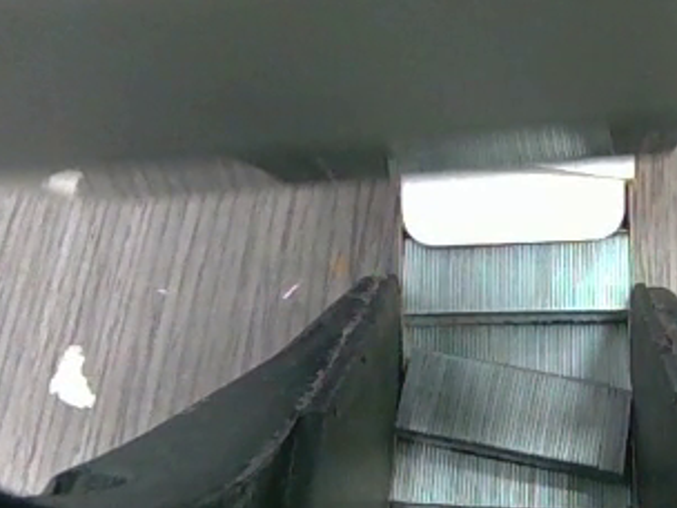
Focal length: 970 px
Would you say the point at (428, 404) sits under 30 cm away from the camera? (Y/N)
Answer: Y
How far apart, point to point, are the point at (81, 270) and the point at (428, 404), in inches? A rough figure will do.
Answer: About 3 in apart.
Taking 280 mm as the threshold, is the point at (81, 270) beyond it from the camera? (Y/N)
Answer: N
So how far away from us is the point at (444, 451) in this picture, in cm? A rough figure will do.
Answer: Close to 14 cm.
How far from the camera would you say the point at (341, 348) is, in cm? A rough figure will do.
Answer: It's 11 cm away.
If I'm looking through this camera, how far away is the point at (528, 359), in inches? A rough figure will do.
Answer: The depth is 6 in.
